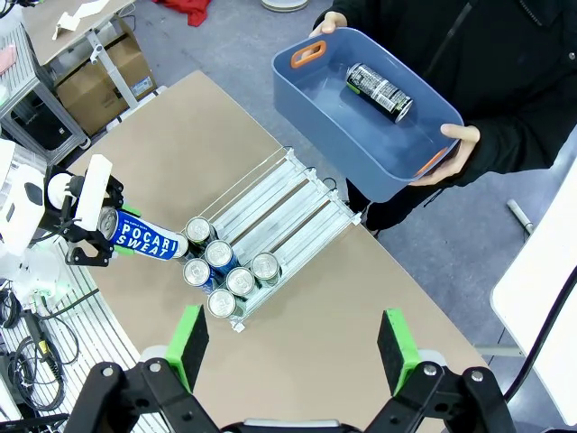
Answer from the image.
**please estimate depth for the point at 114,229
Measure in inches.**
around 15.6 inches

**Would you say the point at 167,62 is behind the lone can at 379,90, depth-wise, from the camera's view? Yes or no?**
yes

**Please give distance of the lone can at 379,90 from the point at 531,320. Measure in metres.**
around 0.724 metres

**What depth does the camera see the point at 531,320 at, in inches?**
around 26.6 inches

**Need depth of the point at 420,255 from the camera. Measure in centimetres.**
around 168.6 centimetres

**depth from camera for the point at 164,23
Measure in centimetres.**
around 222.2 centimetres

